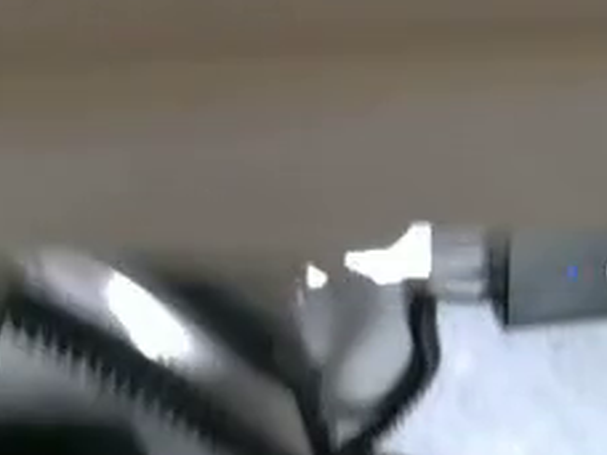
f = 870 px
From the camera's point of view, is pixel [488, 419] or pixel [288, 443] farther away? -> pixel [488, 419]
Estimate how far from the lens pixel [275, 344] is. Answer in centimetres. Digits only. -> 45.8
Pixel [294, 448] is less than 30 centimeters from camera, true? -> Nope
